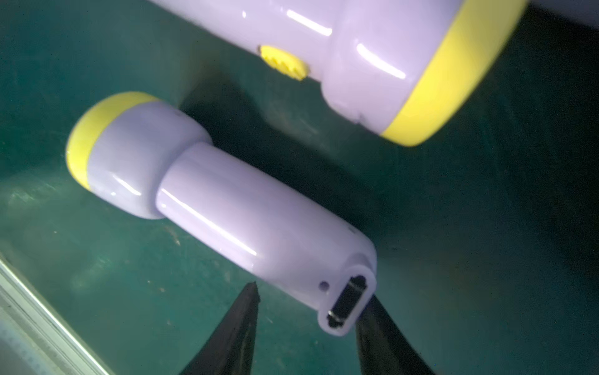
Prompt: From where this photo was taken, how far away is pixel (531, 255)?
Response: 9 cm.

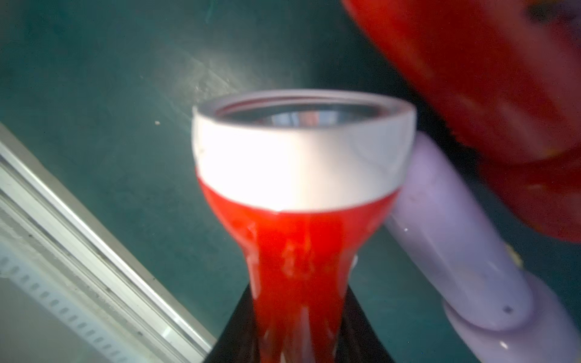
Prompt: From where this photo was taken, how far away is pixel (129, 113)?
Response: 12 cm.

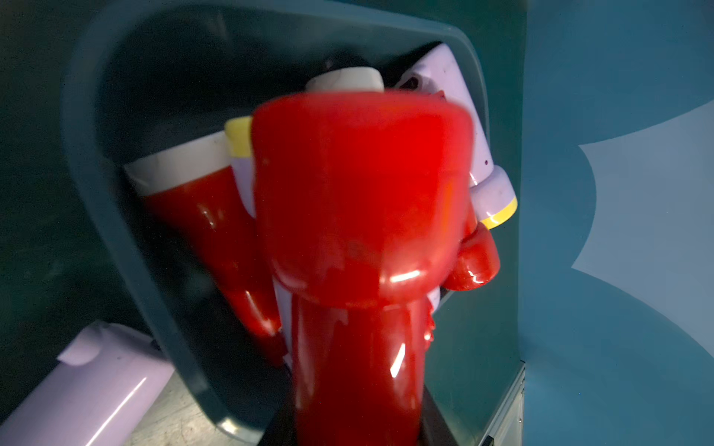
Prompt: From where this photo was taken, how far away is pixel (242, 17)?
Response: 9 cm.

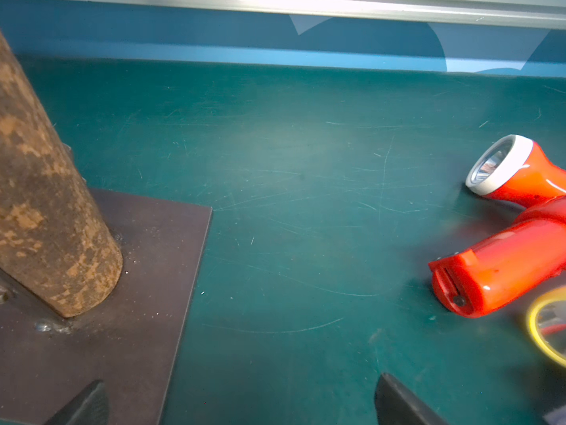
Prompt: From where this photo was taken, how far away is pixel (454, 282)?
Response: 18 cm.

